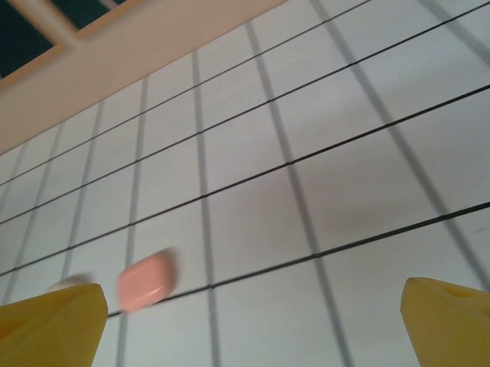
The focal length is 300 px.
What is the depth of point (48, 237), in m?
0.42
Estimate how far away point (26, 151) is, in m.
0.59
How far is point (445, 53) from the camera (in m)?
0.29
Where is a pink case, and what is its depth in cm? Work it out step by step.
Location: (145, 281)
Edge pixels: (117, 297), (176, 267)
Apparent size = √((176 - 117)² + (297 - 267)²) = 66 px
True size ≈ 6.3 cm
Depth = focal length · true size / apparent size = 300 · 6.3 / 66 = 28.6 cm
